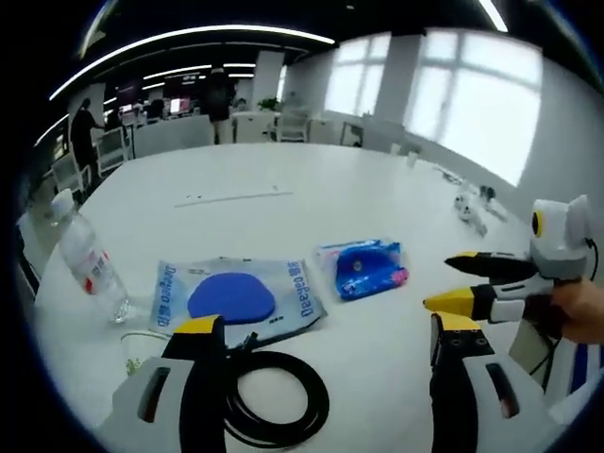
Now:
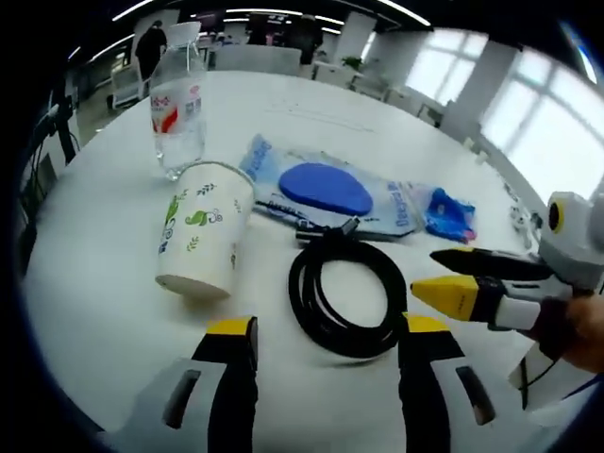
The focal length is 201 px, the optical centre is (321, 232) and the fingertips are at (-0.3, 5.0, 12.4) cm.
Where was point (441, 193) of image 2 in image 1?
[350, 252]
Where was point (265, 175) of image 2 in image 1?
[176, 304]
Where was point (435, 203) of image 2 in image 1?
[347, 265]
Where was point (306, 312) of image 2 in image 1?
[233, 421]
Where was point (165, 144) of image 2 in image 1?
[96, 299]
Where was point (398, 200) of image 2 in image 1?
[300, 286]
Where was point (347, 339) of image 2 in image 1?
[272, 435]
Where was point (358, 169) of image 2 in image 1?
[260, 262]
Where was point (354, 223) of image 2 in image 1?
[251, 338]
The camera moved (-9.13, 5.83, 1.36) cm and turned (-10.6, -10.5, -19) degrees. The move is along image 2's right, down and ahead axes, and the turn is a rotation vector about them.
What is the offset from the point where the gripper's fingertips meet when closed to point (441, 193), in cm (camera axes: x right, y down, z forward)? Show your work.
Match in image 1: (350, 252)
Lens distortion: too large to triangulate
Depth by eye ≈ 26.0 cm
Right of the camera ≈ 18.0 cm
Down from the camera ≈ -5.8 cm
From the fingertips = (right, down, depth) - fingertips = (18.0, -5.8, 26.0) - (-0.3, 5.0, 12.4) = (18.3, -10.8, 13.6) cm
If I closed now, would that point be between the fingertips? no
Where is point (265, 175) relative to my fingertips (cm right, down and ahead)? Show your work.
Match in image 1: (176, 304)
Lens distortion: too large to triangulate
Depth by eye ≈ 21.1 cm
Right of the camera ≈ -6.2 cm
Down from the camera ≈ -6.4 cm
From the fingertips = (right, down, depth) - fingertips = (-6.2, -6.4, 21.1) - (-0.3, 5.0, 12.4) = (-5.9, -11.4, 8.7) cm
If I closed now, would that point be between the fingertips? no
